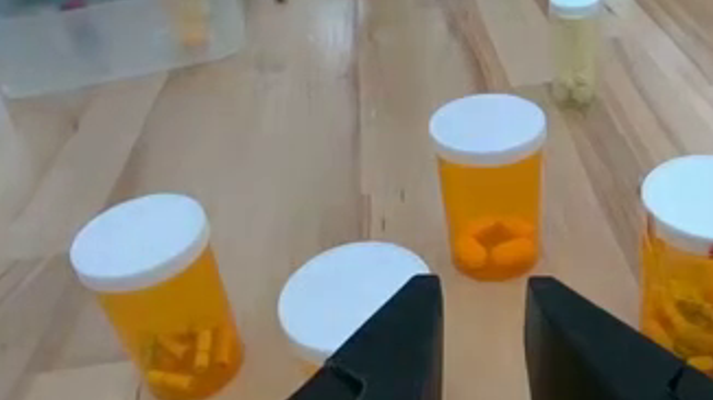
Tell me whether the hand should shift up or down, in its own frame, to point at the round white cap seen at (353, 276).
Down

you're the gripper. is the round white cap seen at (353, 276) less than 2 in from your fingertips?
No

